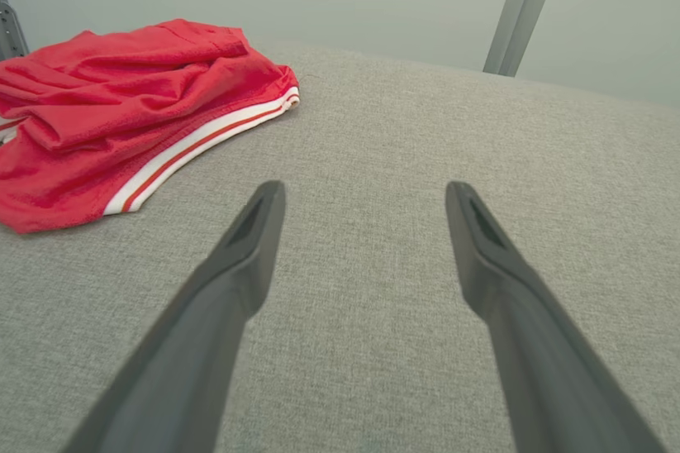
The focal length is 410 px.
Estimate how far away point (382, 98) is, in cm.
34.8
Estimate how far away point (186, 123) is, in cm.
24.8
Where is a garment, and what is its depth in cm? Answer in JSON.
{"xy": [116, 103], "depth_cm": 23.6}
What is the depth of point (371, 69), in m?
0.402
